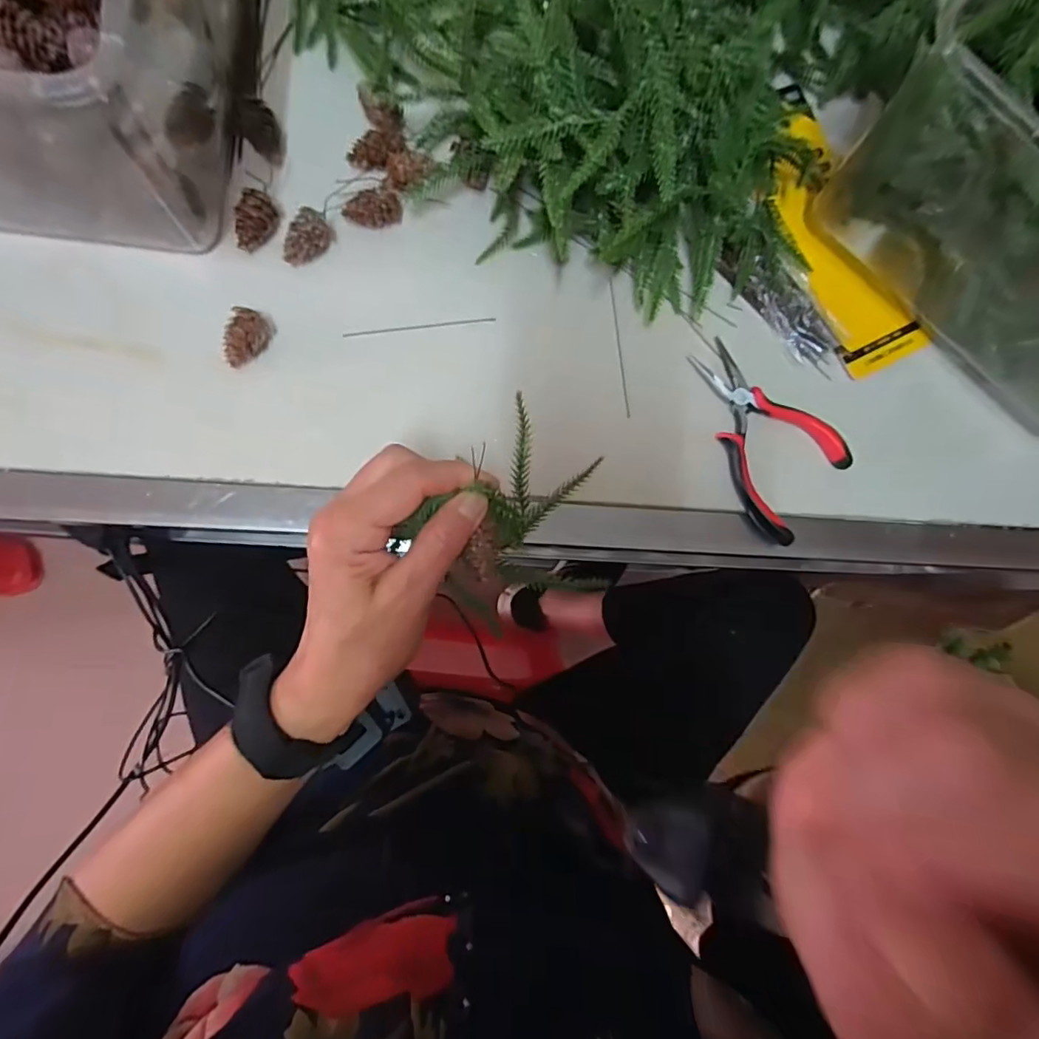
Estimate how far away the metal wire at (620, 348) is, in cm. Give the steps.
Opposite edges: (609, 278), (628, 419)
Real size parallel to the image plane ≈ 10.0 cm
Size in the image = sqrt((628 - 609)^2 + (419 - 278)^2) = 142 px
Focal length ≈ 530 px
Depth = focal length * real size / size in the image = 530 * 10.0 / 142 = 37.3 cm
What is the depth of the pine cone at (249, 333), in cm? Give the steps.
Opposite edges: (238, 306), (238, 368)
Real size parallel to the image plane ≈ 3.9 cm
Size in the image = 368 - 306 = 62 px
Depth = focal length * real size / size in the image = 530 * 3.9 / 62 = 33.3 cm
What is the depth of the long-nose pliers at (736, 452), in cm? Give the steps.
Opposite edges: (693, 358), (834, 467)
Real size parallel to the image plane ≈ 12.4 cm
Size in the image = sqrt((834 - 693)^2 + (467 - 358)^2) = 178 px
Depth = focal length * real size / size in the image = 530 * 12.4 / 178 = 36.9 cm
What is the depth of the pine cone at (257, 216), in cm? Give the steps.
Opposite edges: (250, 187), (250, 253)
Real size parallel to the image plane ≈ 4.2 cm
Size in the image = 253 - 187 = 66 px
Depth = focal length * real size / size in the image = 530 * 4.2 / 66 = 33.7 cm
